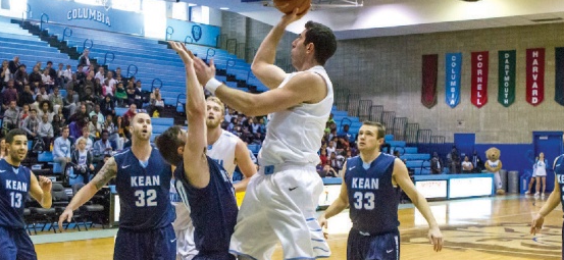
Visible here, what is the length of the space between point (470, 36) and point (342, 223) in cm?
1457

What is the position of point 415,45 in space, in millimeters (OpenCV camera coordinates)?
(4963, -3148, 29768)

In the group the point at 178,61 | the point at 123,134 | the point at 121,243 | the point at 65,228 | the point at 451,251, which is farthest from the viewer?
the point at 178,61

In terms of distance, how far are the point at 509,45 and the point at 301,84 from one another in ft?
82.4

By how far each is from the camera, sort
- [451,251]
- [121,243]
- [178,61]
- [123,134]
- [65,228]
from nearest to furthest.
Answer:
1. [121,243]
2. [451,251]
3. [65,228]
4. [123,134]
5. [178,61]

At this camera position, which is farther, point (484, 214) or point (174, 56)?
point (174, 56)

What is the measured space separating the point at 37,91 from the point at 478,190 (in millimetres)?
14030

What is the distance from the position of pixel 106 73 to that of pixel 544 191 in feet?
48.8

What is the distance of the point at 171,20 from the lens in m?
30.8

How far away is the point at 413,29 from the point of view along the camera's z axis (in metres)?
27.2

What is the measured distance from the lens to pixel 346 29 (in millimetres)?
27402

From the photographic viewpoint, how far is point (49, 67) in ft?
65.0

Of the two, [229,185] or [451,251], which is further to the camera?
[451,251]

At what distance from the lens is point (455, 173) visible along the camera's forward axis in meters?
26.0

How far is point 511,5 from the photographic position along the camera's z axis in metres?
24.3

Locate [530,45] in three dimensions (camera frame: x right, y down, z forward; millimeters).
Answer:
(8488, -2889, 27490)

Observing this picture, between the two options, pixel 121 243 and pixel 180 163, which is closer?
pixel 180 163

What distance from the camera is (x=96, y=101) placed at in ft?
63.3

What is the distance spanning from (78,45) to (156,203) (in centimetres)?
2134

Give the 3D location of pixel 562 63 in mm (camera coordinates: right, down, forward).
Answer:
(9373, -2217, 26976)

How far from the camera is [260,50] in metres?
4.73

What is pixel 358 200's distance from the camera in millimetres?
6325

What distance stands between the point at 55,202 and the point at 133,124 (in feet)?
27.8
